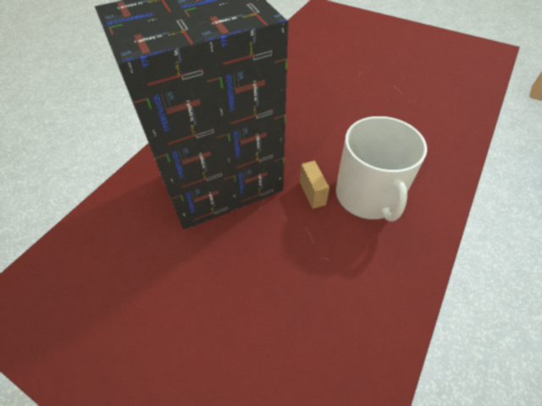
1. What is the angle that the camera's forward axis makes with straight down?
37°
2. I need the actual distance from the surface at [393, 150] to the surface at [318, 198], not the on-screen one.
5 inches
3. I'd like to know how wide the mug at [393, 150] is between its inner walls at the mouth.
4 inches
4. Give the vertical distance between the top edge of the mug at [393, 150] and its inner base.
4 inches
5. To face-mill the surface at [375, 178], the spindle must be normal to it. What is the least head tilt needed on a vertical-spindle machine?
90°
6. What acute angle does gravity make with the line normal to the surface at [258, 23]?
2°
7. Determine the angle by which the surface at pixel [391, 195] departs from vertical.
1°
